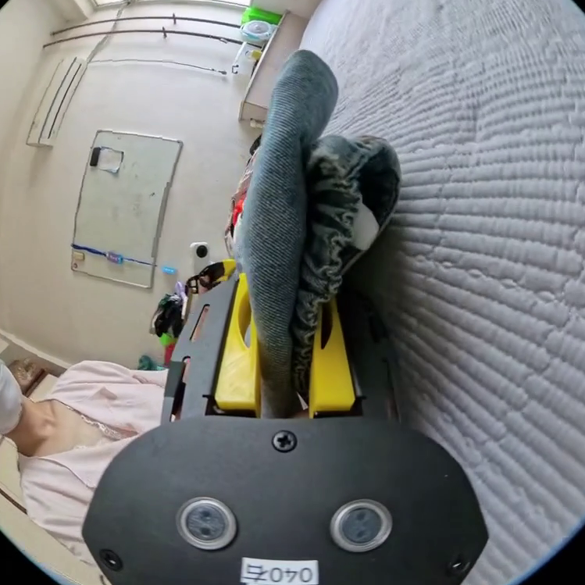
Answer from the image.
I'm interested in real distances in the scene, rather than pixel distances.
The Euclidean distance from the spot at pixel column 150, row 294 to the spot at pixel column 165, row 148 measures 1.14 m.
The estimated depth of the spot at pixel column 165, row 148 from the camera is 1.22 m.
The range from the camera to the spot at pixel column 189, row 182 is 1.37 m.
